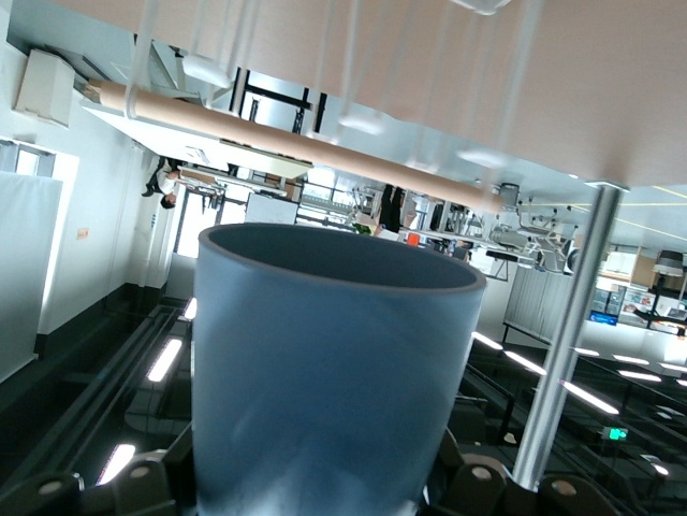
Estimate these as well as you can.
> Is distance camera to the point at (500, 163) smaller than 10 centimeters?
no
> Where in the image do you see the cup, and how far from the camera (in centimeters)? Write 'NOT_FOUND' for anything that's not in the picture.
(332, 366), 8.4 centimeters
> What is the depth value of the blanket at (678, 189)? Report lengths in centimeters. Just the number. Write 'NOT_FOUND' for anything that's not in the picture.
NOT_FOUND
